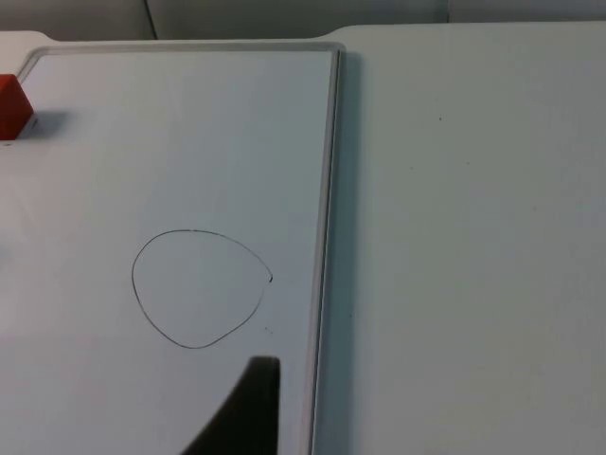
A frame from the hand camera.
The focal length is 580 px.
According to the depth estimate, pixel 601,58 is 63.7 centimetres from the camera.
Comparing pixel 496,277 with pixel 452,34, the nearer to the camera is pixel 496,277.
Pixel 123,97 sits 65.0 centimetres from the camera.
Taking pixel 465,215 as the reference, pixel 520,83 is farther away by 11.7 centimetres.
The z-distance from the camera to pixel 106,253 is 49.8 centimetres.
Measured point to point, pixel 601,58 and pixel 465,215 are 29.3 centimetres apart.
